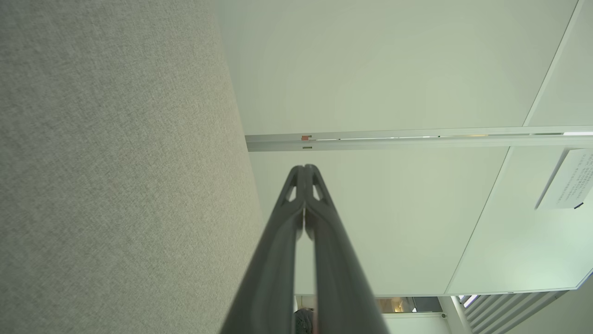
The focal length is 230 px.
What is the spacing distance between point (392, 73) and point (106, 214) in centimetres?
73.7

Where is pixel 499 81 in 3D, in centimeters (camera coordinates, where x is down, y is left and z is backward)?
(-23.6, -61.4, -65.6)

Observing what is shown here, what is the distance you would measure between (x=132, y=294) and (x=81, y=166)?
0.116 m

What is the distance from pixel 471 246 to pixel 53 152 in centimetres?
133.4

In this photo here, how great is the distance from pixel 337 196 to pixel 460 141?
1.565ft

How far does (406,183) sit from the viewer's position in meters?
0.863

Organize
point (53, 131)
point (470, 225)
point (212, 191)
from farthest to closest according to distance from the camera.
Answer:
1. point (470, 225)
2. point (212, 191)
3. point (53, 131)

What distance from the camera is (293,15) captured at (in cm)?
61.7

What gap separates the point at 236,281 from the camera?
0.381 meters

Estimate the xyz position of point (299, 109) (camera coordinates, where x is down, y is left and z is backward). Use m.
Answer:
(-0.168, -0.010, -0.760)

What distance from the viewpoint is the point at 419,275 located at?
1.112 m

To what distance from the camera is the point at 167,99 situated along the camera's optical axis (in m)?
0.218

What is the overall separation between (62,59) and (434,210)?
42.97 inches

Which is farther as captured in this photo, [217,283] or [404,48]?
[404,48]

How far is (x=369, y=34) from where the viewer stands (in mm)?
629

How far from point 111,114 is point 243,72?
1.967ft

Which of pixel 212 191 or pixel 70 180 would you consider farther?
pixel 212 191

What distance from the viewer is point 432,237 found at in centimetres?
98.7

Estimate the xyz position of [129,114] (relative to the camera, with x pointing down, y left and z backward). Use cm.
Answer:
(-3.6, 13.2, -17.5)

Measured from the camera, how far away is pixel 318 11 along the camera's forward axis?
0.607 meters

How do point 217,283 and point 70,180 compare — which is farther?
point 217,283

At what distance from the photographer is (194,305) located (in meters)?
0.264

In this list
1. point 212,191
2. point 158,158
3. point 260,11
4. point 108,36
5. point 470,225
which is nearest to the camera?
point 108,36
